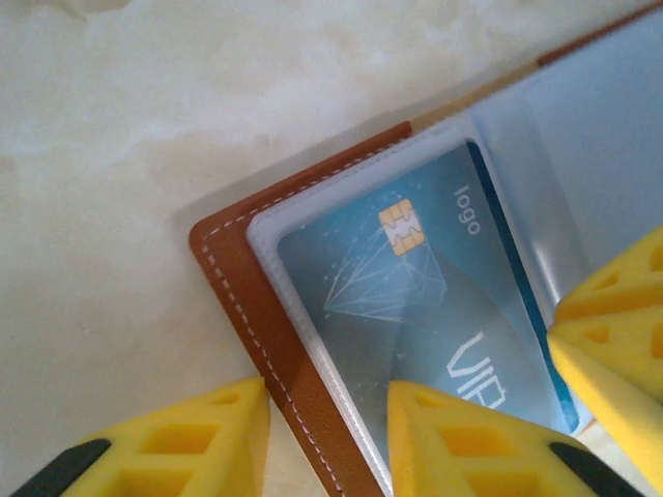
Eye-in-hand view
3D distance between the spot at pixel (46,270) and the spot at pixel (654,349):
4.8 in
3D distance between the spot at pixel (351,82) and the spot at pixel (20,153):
3.0 in
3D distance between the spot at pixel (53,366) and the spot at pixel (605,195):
5.8 in
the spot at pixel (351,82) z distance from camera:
4.0 in
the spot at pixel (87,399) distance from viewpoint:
3.4 in
